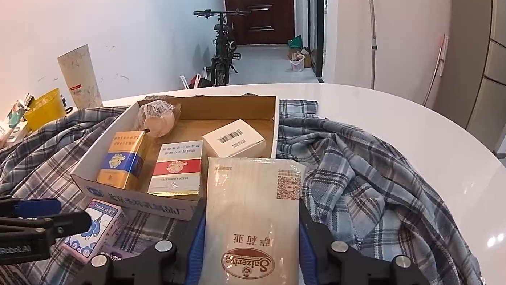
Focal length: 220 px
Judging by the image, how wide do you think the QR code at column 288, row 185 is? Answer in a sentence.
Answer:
The breadth of the QR code at column 288, row 185 is about 1.2 cm.
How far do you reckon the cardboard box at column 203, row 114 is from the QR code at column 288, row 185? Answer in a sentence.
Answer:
distance from the cardboard box at column 203, row 114 to the QR code at column 288, row 185 is roughly 25.9 cm
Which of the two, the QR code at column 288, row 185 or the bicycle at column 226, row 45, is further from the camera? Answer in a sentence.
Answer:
Of the pair the QR code at column 288, row 185 and the bicycle at column 226, row 45, the one farther out is the bicycle.
